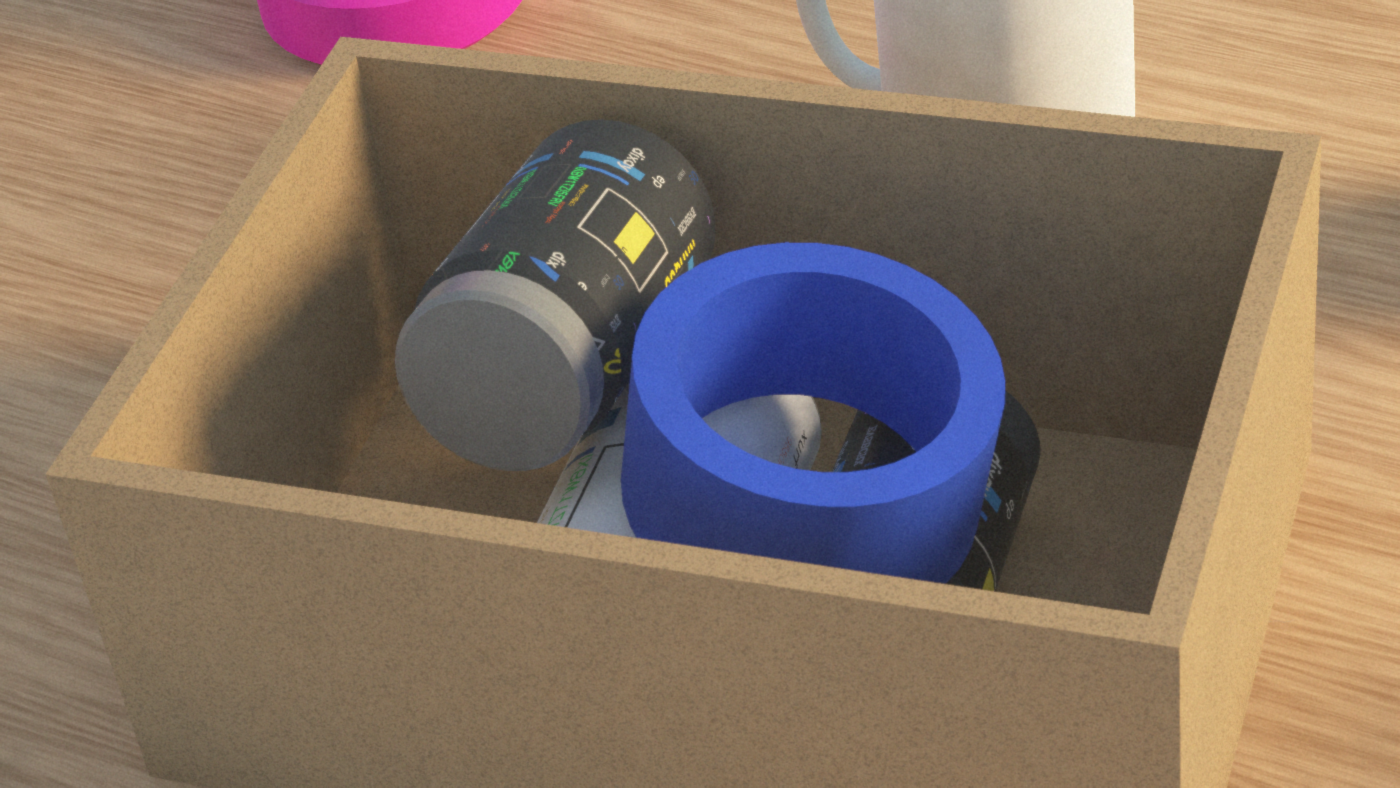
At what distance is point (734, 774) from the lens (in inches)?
31.21

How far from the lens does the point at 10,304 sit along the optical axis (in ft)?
3.447

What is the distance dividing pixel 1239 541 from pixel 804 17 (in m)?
0.319

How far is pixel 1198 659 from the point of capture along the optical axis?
0.743 m

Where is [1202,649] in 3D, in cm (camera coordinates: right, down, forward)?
(12.3, 6.3, 74.7)

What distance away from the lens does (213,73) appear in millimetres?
1142

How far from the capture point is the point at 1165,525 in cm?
90.5

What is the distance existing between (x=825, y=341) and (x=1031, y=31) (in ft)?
0.513

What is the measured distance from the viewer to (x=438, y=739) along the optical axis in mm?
823

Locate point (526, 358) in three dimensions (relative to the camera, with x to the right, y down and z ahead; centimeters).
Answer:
(-4.7, -1.0, 82.1)

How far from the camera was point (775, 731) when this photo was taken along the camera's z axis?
0.776 m

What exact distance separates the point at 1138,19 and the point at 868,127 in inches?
9.94

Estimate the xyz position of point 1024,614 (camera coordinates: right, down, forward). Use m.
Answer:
(0.077, 0.052, 0.722)

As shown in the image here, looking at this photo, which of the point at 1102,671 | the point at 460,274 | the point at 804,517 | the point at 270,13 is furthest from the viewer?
the point at 270,13

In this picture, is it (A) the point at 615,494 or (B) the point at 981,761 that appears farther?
(A) the point at 615,494

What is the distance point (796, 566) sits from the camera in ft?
2.437

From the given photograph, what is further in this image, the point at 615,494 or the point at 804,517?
the point at 615,494

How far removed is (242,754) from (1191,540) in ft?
0.930

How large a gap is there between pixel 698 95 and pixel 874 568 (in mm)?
174

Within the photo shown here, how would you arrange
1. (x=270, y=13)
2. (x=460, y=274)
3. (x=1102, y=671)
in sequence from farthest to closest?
(x=270, y=13) → (x=460, y=274) → (x=1102, y=671)

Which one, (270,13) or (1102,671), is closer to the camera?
(1102,671)

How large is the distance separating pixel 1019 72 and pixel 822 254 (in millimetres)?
153

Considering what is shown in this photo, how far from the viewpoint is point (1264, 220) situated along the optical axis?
2.697ft
